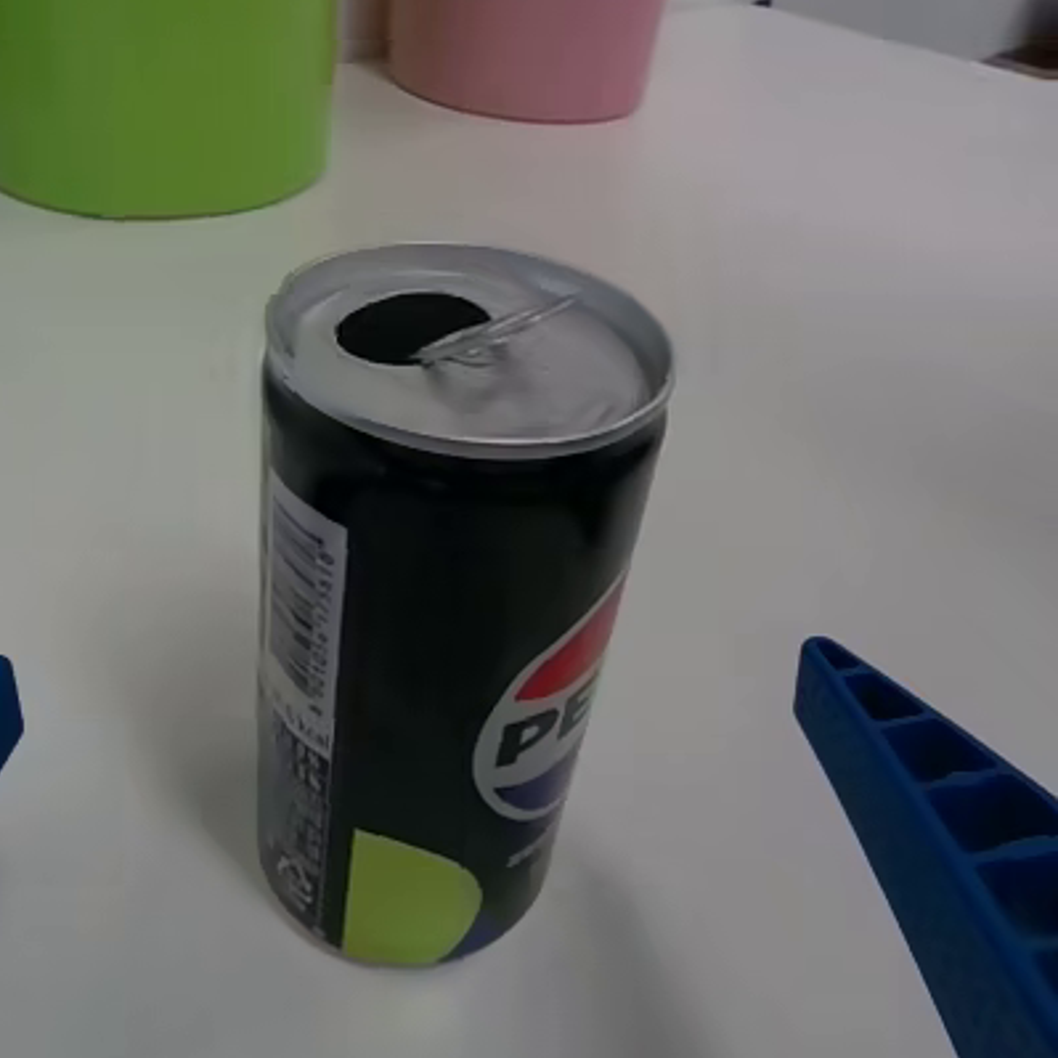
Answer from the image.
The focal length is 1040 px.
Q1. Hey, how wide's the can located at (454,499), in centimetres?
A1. 4.7

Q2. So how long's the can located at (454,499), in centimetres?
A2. 11.0

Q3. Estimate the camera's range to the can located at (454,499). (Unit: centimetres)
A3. 11.5

